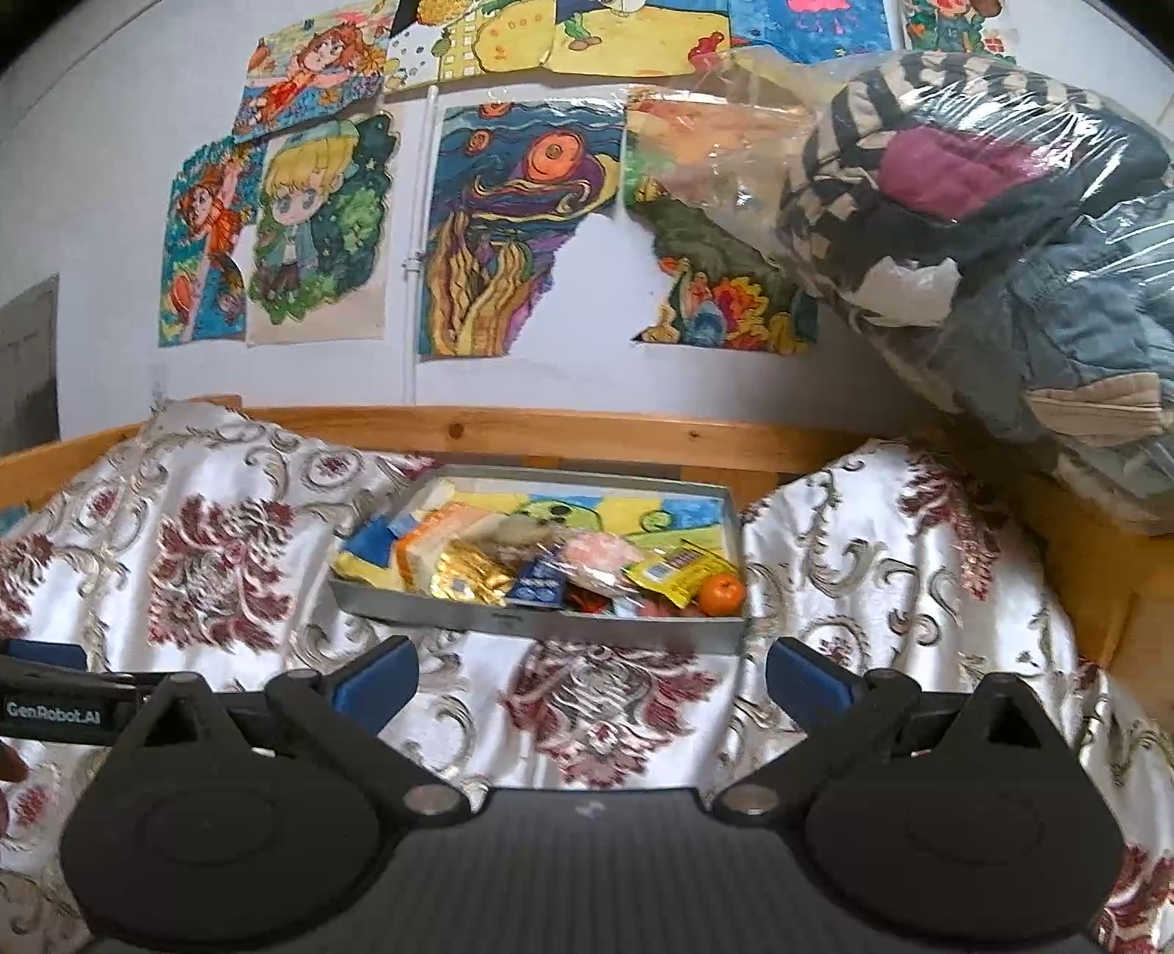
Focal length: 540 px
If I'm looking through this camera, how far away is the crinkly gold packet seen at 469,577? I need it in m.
approx. 0.424 m
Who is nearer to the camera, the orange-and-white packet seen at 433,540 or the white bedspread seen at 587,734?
the white bedspread
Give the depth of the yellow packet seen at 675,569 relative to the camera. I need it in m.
approx. 0.425 m
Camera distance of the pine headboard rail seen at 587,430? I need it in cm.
approx. 62.3 cm
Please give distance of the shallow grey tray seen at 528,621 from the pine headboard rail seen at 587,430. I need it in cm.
approx. 28.4 cm
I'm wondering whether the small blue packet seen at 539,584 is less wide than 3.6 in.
yes
